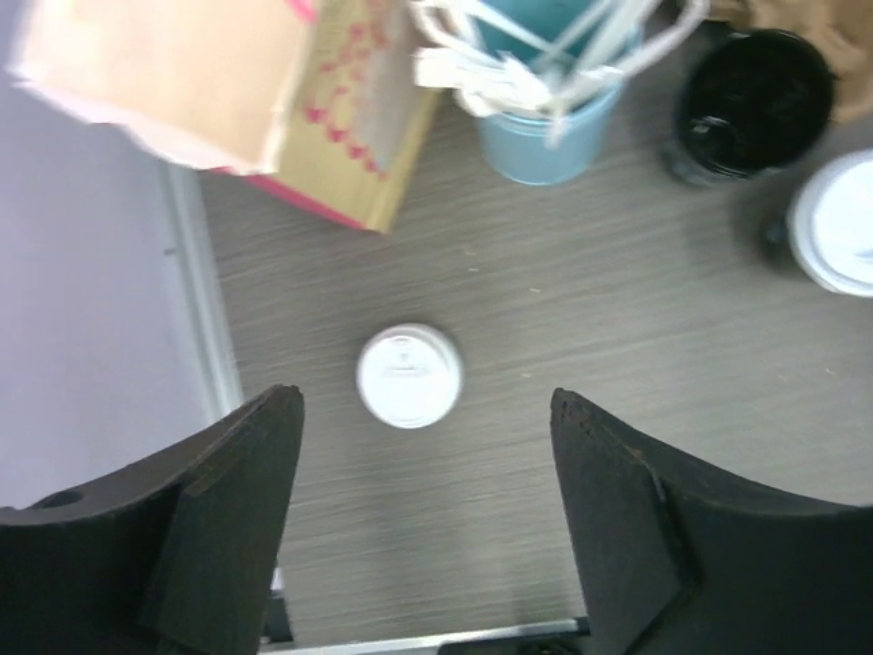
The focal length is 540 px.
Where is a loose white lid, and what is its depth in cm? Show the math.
Pixel: (407, 375)
Endpoints: (356, 376), (463, 376)
Span in pixels = 463 - 356 = 107 px
True span ≈ 9.2 cm
Distance = focal length * true span / span in pixels = 540 * 9.2 / 107 = 46.4 cm
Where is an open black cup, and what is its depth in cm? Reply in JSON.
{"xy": [750, 103], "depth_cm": 38.5}
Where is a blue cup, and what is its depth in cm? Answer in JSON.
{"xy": [542, 128], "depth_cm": 31.7}
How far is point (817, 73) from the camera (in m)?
0.324
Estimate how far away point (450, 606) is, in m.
0.484
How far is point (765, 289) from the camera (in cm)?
42.7
